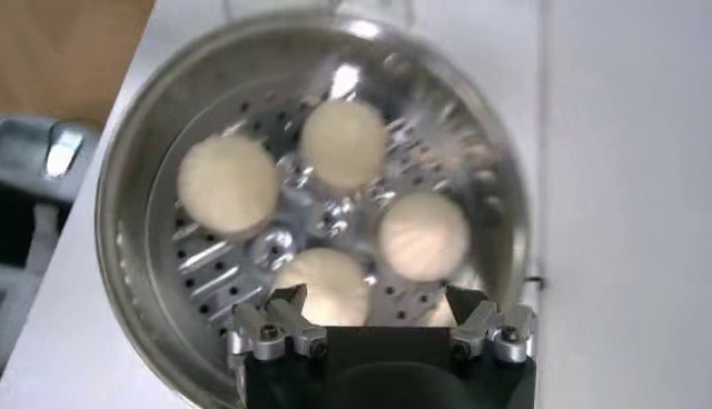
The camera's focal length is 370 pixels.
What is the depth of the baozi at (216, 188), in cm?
28.0
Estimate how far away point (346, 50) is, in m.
0.311
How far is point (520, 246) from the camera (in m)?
0.271
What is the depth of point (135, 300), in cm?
22.3
